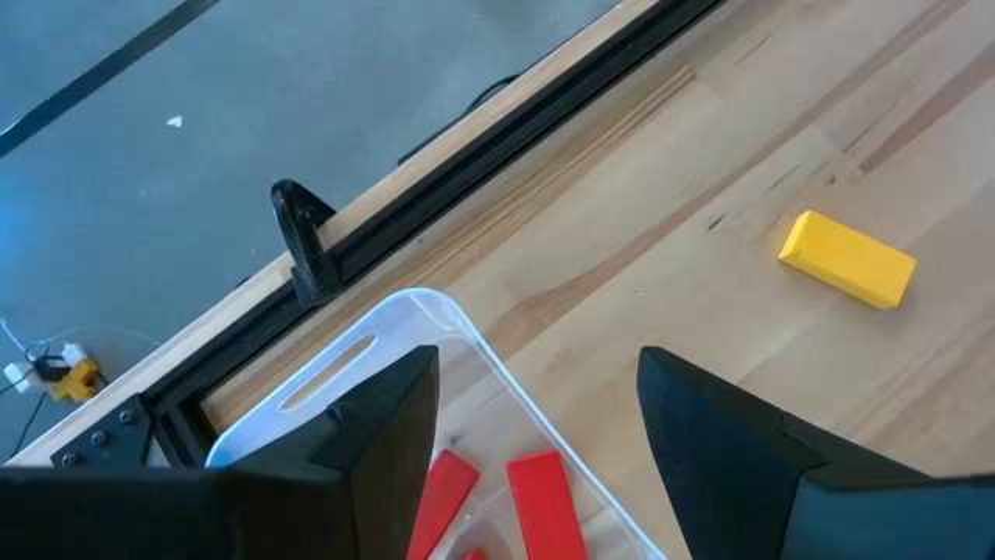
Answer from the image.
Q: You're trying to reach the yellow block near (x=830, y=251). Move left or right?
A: The yellow block near (x=830, y=251)? right.
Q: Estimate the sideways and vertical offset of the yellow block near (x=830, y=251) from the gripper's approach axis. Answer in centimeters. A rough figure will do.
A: Go 17 cm right and 2 cm down.
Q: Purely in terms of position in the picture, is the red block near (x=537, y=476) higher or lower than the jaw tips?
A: In the picture, the red block near (x=537, y=476) appears lower than the jaw tips.
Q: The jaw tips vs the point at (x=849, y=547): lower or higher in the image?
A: The jaw tips are higher in the image.
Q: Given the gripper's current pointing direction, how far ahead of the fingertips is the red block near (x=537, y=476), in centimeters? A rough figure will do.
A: Close to 12 cm.
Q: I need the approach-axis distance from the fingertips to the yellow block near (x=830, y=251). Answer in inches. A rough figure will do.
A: Around 7 in forward.
